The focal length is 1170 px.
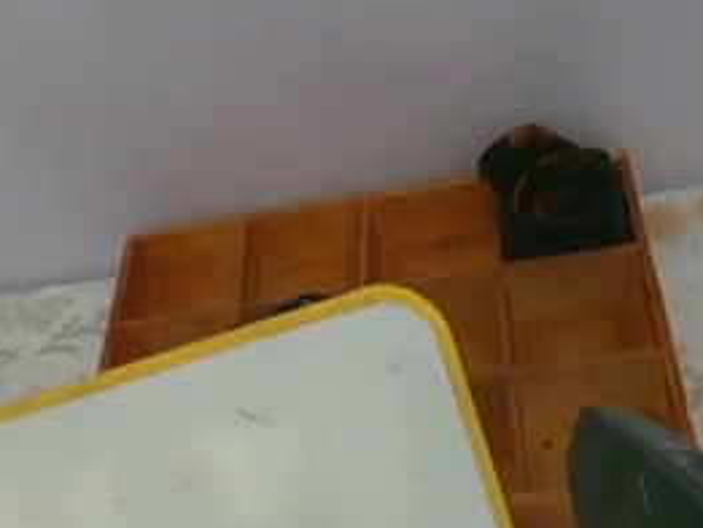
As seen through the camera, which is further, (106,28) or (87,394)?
(106,28)

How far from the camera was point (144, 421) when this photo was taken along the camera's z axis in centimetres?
43.8

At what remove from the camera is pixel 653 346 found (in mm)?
666

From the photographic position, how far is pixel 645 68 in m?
0.742

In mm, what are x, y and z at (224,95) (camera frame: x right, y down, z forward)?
(-84, -108, 753)

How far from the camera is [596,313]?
703 mm

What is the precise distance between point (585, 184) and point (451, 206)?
0.095m

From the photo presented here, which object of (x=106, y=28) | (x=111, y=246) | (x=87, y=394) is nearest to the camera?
(x=87, y=394)

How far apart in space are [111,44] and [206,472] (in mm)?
368

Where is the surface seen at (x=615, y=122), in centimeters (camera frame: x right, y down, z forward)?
(16.7, -9.1, 77.1)

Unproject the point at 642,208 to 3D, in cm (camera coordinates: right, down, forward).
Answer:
(18.9, -3.6, 78.9)

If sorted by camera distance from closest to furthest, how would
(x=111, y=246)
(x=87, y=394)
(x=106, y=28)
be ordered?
1. (x=87, y=394)
2. (x=106, y=28)
3. (x=111, y=246)

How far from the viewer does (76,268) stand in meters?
0.862

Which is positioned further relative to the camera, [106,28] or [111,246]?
[111,246]

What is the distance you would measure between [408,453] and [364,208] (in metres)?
0.365

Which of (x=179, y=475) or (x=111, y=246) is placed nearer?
(x=179, y=475)

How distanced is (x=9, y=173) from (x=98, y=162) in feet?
0.211

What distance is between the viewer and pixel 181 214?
2.703ft

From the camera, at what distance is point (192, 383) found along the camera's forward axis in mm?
436

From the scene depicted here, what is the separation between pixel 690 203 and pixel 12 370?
18.86 inches

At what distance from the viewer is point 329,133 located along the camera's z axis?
2.544ft

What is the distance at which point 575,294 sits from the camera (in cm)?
70.8

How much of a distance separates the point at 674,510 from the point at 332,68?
25.22 inches
